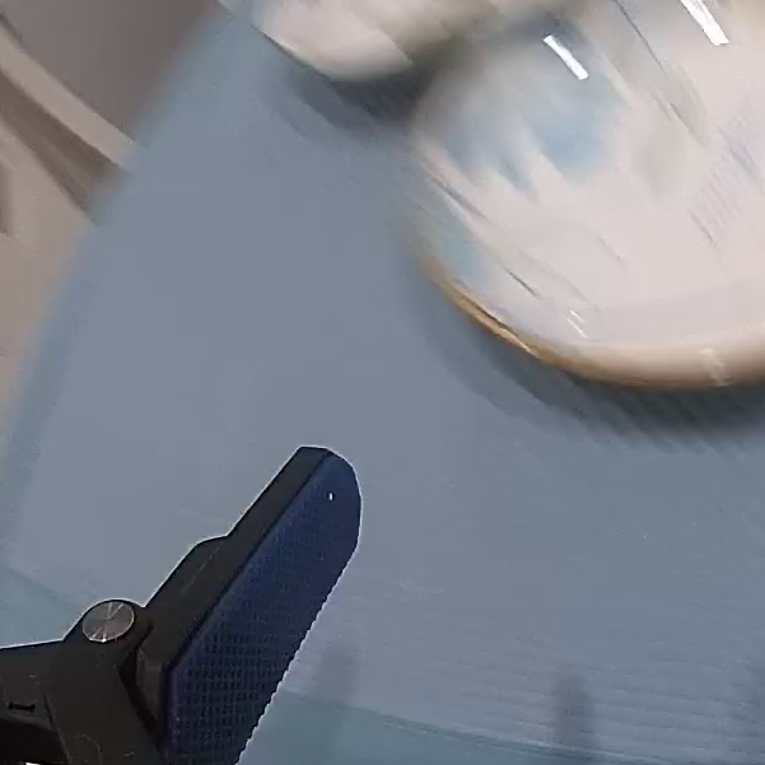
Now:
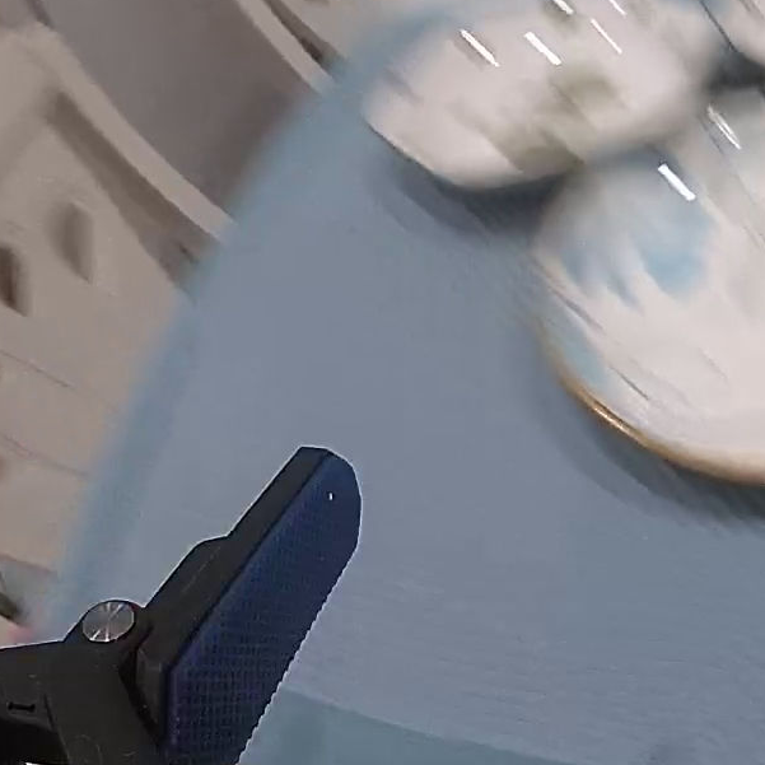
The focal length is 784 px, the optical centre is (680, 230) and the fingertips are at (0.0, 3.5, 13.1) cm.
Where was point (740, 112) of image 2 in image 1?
out of view
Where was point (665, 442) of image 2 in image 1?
[553, 345]
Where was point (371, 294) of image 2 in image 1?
[259, 207]
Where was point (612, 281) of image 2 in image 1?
[502, 165]
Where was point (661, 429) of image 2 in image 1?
[549, 331]
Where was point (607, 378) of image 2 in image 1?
[490, 275]
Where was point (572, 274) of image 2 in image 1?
[455, 160]
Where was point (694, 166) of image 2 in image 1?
[595, 33]
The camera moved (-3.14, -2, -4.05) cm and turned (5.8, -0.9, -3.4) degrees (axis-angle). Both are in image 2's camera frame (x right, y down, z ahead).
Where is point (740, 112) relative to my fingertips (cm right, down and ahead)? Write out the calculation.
In image 1: out of view, so can't triangulate
Estimated depth ≈ 36.9 cm
Right of the camera = (x - centre x) · depth / focal length = (740 - 680) · 36.9 / 784 = 2.8 cm
Down from the camera = (y - centre y) · depth / focal length = (112 - 230) · 36.9 / 784 = -5.6 cm
Offset = (right, down, depth) - fingertips = (2.8, -5.6, 36.9) - (0.0, 3.5, 13.1) = (2.8, -9.1, 23.8) cm
Between the fingers? no
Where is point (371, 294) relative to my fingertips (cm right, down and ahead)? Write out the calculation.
In image 1: (259, 207)
Lens distortion: too large to triangulate
Estimated depth ≈ 34.6 cm
Right of the camera ≈ -14.5 cm
Down from the camera ≈ 3.0 cm
Offset = (right, down, depth) - fingertips = (-14.5, 3.0, 34.6) - (0.0, 3.5, 13.1) = (-14.5, -0.5, 21.5) cm
Between the fingers? no
